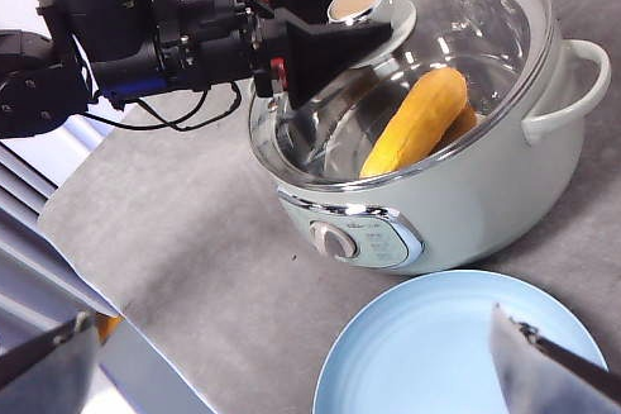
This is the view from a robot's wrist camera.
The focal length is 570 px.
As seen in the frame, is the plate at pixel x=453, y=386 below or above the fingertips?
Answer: below
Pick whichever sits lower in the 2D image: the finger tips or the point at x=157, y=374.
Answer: the point at x=157, y=374
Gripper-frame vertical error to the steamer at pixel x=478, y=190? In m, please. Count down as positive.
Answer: 0.046
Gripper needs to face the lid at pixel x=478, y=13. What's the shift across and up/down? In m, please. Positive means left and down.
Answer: [-0.146, -0.061]
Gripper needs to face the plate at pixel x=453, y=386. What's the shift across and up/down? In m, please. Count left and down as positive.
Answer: [-0.110, 0.185]
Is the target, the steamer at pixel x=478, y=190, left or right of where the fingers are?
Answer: right
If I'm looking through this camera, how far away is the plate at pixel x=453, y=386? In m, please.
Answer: 0.405
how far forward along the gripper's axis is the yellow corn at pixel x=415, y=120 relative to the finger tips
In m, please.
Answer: 0.342
